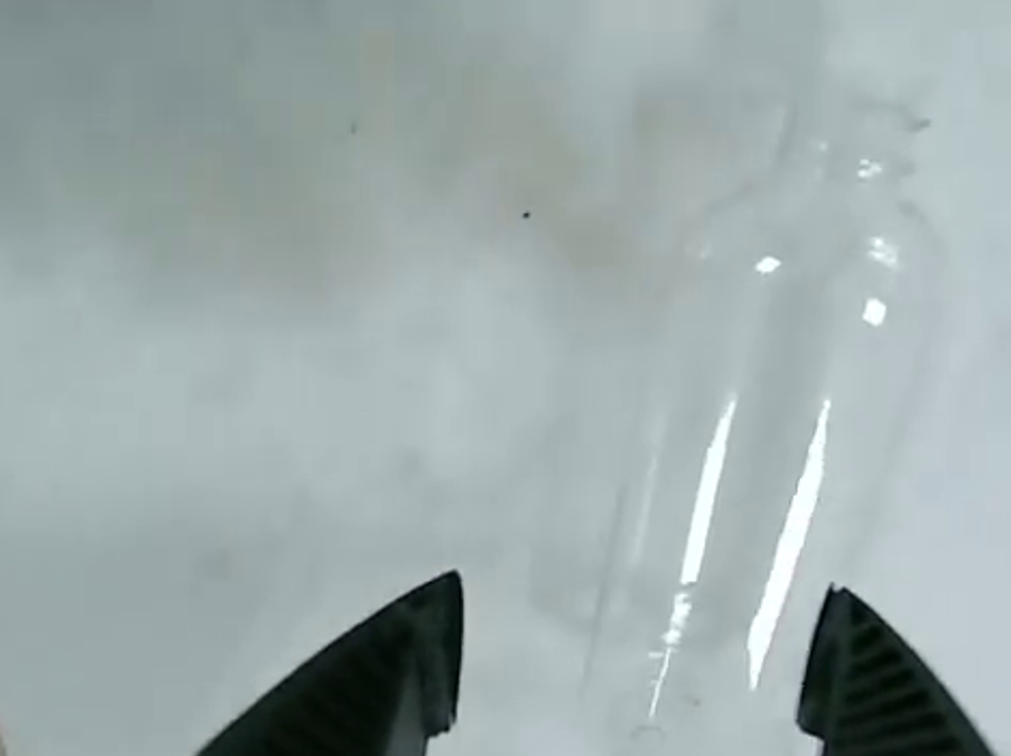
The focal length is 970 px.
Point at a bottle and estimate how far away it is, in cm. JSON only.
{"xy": [798, 306], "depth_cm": 16.9}
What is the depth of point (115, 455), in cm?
16.7
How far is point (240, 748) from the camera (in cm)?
9.9
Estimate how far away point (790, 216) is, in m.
0.16
